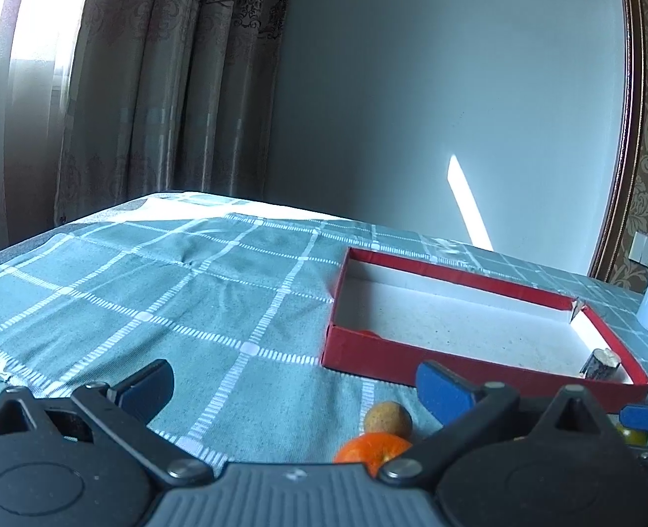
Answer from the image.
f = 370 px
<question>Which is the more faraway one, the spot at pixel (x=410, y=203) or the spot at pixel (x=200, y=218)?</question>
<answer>spot at pixel (x=410, y=203)</answer>
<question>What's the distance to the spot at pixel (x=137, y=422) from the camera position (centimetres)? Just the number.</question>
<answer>7.2</answer>
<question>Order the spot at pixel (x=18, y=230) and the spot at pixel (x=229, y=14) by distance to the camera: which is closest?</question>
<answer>spot at pixel (x=18, y=230)</answer>
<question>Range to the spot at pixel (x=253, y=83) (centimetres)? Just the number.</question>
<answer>121.4</answer>
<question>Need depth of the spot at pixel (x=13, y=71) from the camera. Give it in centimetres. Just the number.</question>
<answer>48.1</answer>
